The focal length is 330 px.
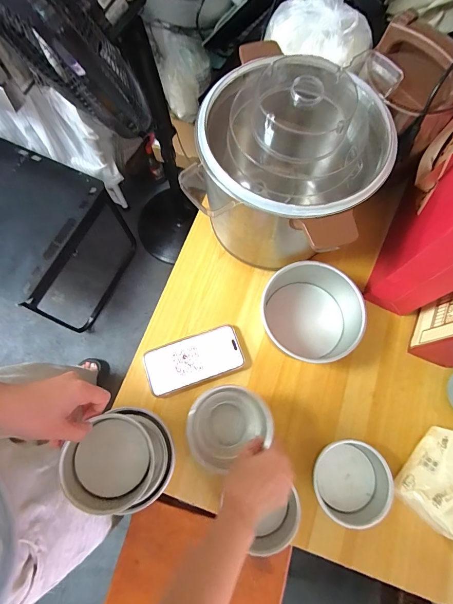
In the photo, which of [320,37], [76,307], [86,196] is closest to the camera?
[320,37]

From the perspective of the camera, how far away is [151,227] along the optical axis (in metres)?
1.445

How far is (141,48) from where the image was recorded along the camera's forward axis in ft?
2.301

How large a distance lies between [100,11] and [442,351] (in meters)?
0.798

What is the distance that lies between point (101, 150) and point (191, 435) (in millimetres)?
1082

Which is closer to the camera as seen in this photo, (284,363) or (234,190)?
(234,190)

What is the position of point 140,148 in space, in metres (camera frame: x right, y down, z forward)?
(-0.342, -0.614, 1.318)

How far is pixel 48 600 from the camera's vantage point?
46.25 inches

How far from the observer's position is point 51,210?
3.360 feet

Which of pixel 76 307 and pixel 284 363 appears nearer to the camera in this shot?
pixel 284 363

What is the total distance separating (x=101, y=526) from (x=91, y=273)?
1049 millimetres

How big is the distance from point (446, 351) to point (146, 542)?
0.631 meters

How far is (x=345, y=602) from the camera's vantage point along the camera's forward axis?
3.614ft

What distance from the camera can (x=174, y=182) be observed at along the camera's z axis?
4.965 ft

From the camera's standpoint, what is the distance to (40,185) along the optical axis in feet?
3.476

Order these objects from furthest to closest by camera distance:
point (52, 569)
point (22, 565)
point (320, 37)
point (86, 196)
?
1. point (86, 196)
2. point (320, 37)
3. point (52, 569)
4. point (22, 565)

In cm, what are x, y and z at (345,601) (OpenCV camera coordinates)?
(39.9, 99.9, 110.1)

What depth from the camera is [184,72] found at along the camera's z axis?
106.9cm

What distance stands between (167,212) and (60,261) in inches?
22.43

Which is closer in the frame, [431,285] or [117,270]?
[431,285]

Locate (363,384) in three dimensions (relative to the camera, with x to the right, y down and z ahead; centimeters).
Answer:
(23.1, 13.9, 55.8)

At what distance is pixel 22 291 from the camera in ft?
3.065

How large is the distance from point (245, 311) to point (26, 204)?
86.3 centimetres
